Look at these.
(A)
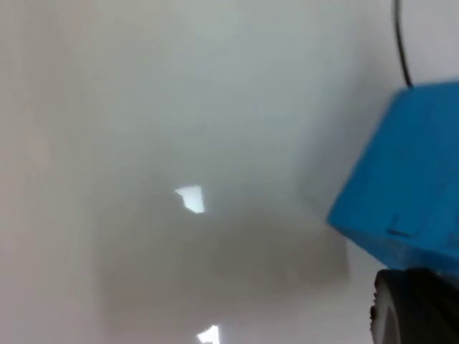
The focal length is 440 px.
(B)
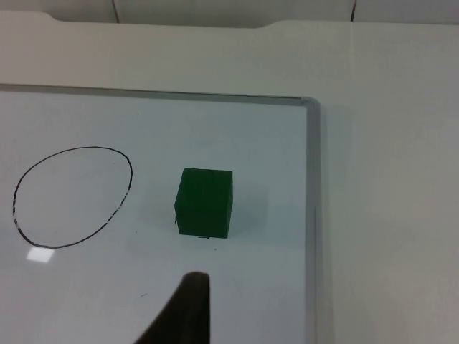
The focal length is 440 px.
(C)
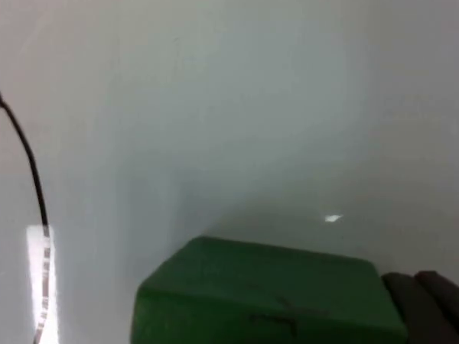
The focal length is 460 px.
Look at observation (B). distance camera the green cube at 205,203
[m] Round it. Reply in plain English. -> 0.39 m from the camera.
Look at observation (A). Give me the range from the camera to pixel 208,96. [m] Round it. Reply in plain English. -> 0.14 m, roughly.
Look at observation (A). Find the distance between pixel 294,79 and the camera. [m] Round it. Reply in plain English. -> Pixel 294,79 sits about 0.15 m away.
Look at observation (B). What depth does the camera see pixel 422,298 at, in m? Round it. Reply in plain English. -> It's about 0.38 m away.
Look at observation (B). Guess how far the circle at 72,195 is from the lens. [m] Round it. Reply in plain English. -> I'd say 0.47 m.
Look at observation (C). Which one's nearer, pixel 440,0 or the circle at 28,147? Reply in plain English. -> It's pixel 440,0.
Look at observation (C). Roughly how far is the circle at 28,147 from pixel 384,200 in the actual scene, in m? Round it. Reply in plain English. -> That's roughly 0.11 m.
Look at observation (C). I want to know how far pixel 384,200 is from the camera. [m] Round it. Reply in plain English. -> Approximately 0.13 m.
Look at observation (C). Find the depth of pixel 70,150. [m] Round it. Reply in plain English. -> I'd say 0.14 m.
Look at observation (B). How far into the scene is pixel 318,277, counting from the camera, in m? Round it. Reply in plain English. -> It's 0.40 m away.
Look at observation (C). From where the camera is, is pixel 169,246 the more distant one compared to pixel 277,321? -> Yes
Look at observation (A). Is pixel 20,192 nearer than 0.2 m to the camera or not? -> Yes
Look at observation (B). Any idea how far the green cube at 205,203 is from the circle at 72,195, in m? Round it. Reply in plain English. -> I get 0.17 m.
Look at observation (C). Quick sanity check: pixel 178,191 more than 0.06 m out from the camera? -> Yes
